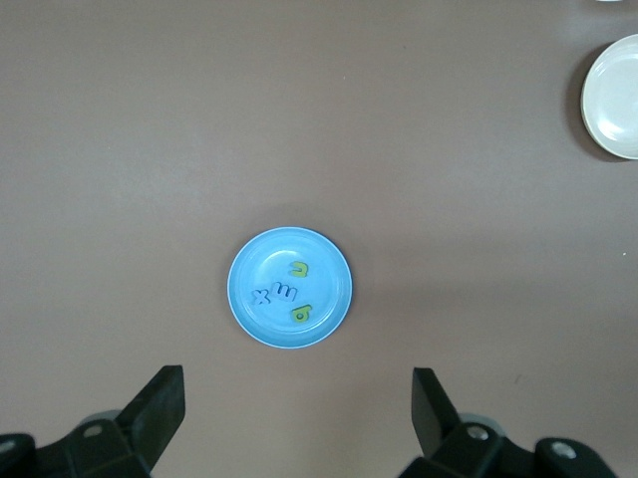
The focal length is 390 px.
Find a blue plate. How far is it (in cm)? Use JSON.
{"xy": [289, 278], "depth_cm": 64.1}
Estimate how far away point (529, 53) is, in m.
0.64
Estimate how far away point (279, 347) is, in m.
0.63
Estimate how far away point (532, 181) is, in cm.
65.5
